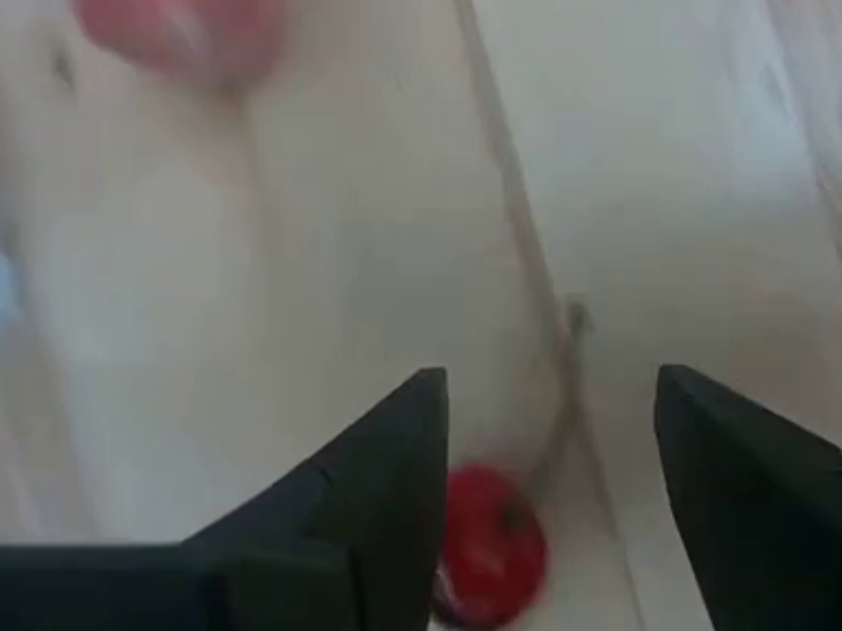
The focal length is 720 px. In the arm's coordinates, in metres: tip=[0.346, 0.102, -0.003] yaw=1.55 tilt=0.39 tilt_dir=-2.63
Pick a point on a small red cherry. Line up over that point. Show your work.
Small red cherry: at (489, 548)
Going straight down, the gripper lands at: (561, 383)
Error right in the image ≈ -0.009 m
Error up in the image ≈ -0.023 m
Image right, in the arm's axes = (cos(yaw), sin(yaw)) = (cos(1.55), sin(1.55)) = (0.021, 1.000)
Image up, in the arm's axes = (-sin(yaw), cos(yaw)) = (-1.000, 0.021)
Move = error right × image right + error up × image up = -0.009 × (0.021, 1.000) + (-0.023) × (-1.000, 0.021) = (0.023, -0.009) m
New position = tip + move = (0.346, 0.102) + (0.023, -0.009) = (0.369, 0.093) m
Length of the move = √(0.023² + (-0.009)²) = 0.025 m
Lined up before moving (within 0.02 m)? 0.025 ≥ 0.02, so no
